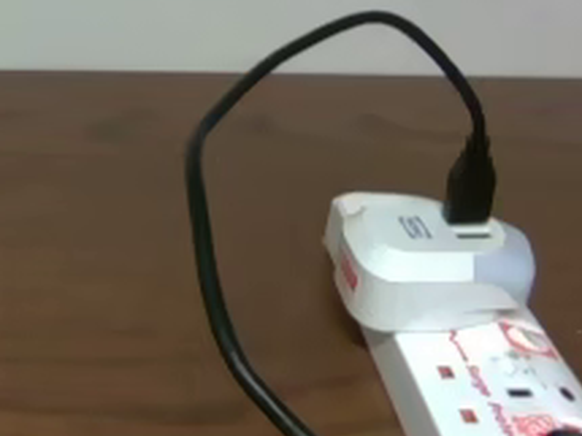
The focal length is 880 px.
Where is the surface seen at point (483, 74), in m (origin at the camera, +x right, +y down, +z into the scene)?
(0.128, -0.101, 0.668)

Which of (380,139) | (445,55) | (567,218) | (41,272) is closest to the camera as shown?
(41,272)

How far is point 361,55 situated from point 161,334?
1.070ft

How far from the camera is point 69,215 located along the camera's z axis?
44.5cm

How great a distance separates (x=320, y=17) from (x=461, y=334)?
31.7 centimetres

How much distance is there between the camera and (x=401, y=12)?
0.630 meters

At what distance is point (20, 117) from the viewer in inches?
20.97

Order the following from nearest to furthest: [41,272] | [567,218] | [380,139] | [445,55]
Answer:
[41,272]
[567,218]
[380,139]
[445,55]

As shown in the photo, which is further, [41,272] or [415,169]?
[415,169]

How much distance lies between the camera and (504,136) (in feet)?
1.919

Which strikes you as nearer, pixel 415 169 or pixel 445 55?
pixel 415 169

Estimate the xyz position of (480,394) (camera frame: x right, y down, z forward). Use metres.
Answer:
(0.064, 0.063, 0.341)

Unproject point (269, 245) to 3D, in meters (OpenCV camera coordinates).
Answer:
(-0.013, 0.013, 0.445)

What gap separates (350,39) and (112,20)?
0.165 metres

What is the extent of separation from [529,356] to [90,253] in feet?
0.637

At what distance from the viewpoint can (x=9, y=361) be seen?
348mm

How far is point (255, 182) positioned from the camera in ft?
1.628

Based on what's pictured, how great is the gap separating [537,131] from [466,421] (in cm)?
31.0

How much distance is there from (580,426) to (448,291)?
0.205ft

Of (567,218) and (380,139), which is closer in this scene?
(567,218)

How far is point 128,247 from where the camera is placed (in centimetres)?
42.9

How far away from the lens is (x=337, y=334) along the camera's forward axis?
395 millimetres

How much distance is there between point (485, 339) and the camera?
1.190 feet
